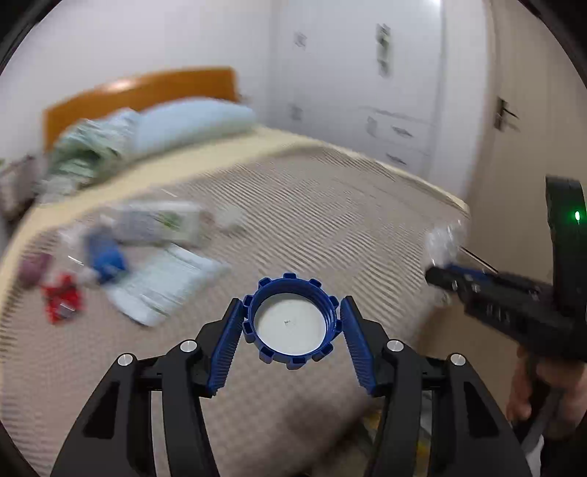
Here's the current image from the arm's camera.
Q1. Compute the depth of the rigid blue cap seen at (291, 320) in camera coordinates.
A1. 116 millimeters.

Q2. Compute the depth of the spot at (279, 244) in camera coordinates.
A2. 410 millimeters.

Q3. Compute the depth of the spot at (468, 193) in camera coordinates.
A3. 1033 millimeters.

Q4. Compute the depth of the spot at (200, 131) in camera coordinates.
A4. 1093 millimeters.

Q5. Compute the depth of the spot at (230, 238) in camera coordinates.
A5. 416 millimeters.

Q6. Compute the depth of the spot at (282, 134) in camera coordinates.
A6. 1369 millimeters.

